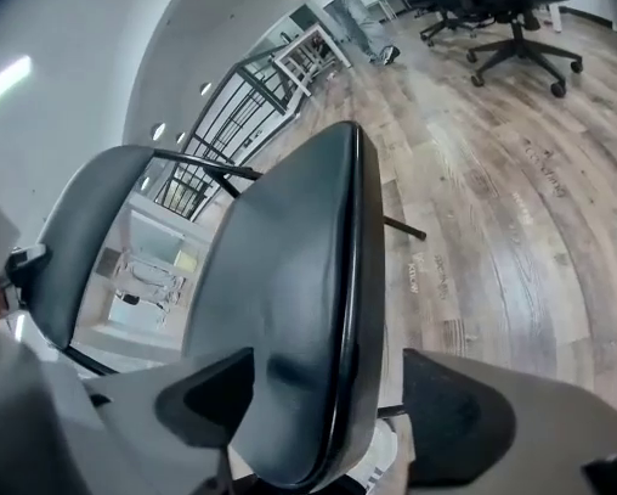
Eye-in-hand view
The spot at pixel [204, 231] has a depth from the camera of 735 mm.
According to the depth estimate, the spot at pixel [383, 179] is 668 mm from the camera.
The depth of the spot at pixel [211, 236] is 756 mm.
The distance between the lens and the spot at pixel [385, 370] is 381 mm.
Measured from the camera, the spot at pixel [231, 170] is 340 mm away.
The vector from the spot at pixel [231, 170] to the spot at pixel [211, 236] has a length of 505 mm.
